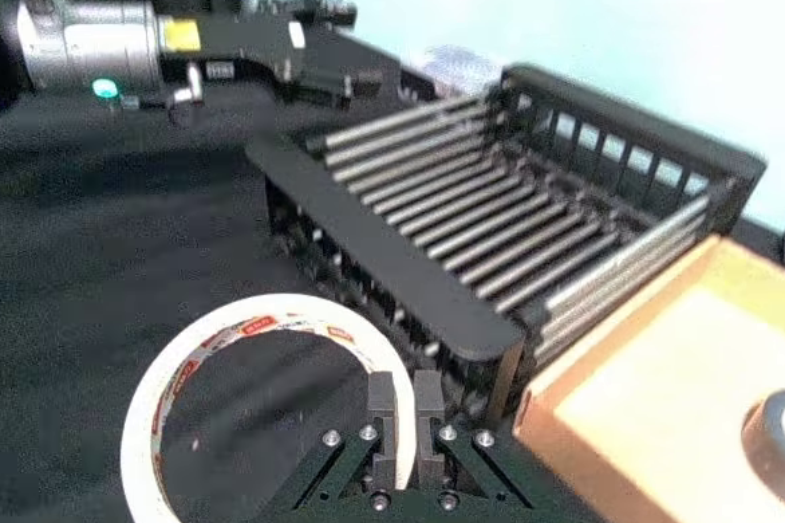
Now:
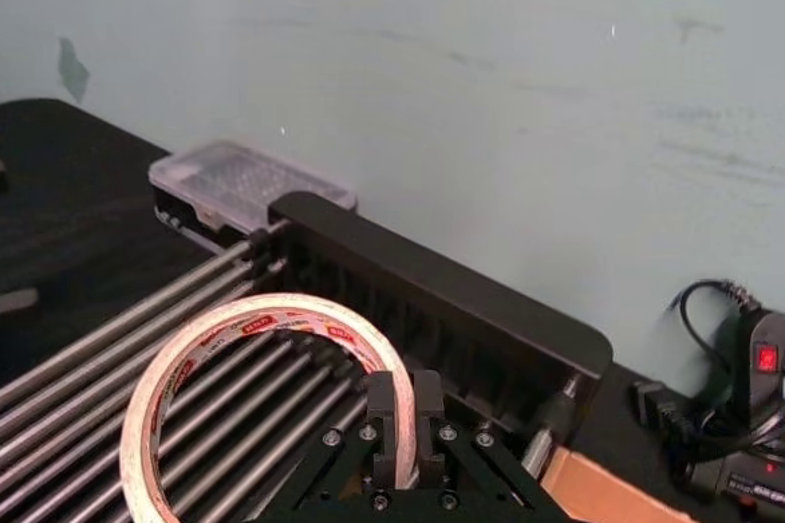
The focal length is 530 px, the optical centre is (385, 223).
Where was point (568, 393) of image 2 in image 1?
[727, 187]
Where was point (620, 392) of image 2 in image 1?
[769, 244]
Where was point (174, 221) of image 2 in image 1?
[414, 95]
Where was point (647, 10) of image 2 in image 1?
out of view
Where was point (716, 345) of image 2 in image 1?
out of view
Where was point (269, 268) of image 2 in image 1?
[496, 118]
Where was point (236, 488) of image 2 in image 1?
[471, 232]
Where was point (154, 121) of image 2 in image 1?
[391, 34]
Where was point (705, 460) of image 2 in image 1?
out of view
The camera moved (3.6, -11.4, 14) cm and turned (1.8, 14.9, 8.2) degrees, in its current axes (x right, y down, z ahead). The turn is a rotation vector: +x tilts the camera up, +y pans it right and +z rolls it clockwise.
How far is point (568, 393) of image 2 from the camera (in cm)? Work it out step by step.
Match in image 1: (727, 187)
Lens distortion: small
Without the rotation = (727, 187) rotated by (-1.8, -14.9, -8.2) degrees = (550, 173)
Shift in y = 173 - 393 = -220 px
Pixels from centre = 173 - 223 = -50 px
Depth = (focal length * move down - pixels from centre * move ahead) / shift = (530 * (-11.4) - (-50) * 14) / (-220) = (-6042 - (-700)) / (-220) = -5342 / (-220) = 24.3 cm
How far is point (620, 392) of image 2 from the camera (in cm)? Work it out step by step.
Match in image 1: (769, 244)
Lens distortion: small
Without the rotation = (769, 244) rotated by (-1.8, -14.9, -8.2) degrees = (589, 218)
Shift in y = 218 - 392 = -174 px
Pixels from centre = 218 - 223 = -5 px
Depth = (focal length * move down - pixels from centre * move ahead) / shift = (530 * (-11.4) - (-5) * 14) / (-174) = (-6042 - (-70)) / (-174) = -5972 / (-174) = 34.3 cm
